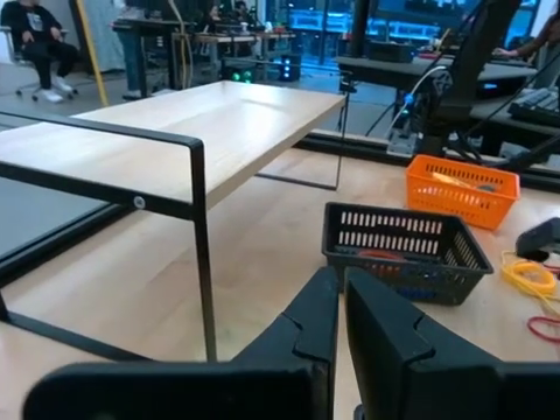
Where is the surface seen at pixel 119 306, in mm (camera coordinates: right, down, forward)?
(-142, 86, 345)

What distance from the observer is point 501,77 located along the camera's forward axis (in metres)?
1.103

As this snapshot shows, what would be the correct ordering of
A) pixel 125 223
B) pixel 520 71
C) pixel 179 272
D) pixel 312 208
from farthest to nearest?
pixel 520 71
pixel 312 208
pixel 125 223
pixel 179 272

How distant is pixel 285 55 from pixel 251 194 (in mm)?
3878

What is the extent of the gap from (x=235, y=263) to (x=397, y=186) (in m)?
0.341

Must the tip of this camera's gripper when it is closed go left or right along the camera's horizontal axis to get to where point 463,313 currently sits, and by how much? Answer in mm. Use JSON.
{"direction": "right", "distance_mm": 159}

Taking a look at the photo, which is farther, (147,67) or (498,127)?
(147,67)

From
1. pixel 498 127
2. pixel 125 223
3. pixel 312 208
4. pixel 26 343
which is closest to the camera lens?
pixel 26 343

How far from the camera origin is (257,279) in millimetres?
387

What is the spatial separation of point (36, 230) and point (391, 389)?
451 millimetres

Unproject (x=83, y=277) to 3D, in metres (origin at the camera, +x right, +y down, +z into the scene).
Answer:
(-0.192, 0.066, 0.381)

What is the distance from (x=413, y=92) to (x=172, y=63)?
3.436 meters

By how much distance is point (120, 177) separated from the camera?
23.0 centimetres

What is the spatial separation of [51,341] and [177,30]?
151.20 inches

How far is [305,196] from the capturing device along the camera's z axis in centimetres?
57.2

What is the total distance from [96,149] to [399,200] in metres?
0.440

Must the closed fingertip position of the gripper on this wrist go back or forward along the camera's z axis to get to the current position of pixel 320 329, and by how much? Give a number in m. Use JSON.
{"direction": "back", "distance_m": 0.041}

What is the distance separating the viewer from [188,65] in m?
3.726

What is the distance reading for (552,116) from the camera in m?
0.789

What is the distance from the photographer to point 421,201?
53.0 centimetres

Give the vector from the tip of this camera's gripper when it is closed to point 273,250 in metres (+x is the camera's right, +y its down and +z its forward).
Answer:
(-0.024, 0.026, 0.330)

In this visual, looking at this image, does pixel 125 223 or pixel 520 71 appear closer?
pixel 125 223

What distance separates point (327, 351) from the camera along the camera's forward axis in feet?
0.199

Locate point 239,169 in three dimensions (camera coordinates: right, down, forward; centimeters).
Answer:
(-2.6, -2.7, 25.3)

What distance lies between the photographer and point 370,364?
78 millimetres

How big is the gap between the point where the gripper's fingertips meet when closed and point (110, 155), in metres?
0.212

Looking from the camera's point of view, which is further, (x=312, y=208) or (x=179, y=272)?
(x=312, y=208)
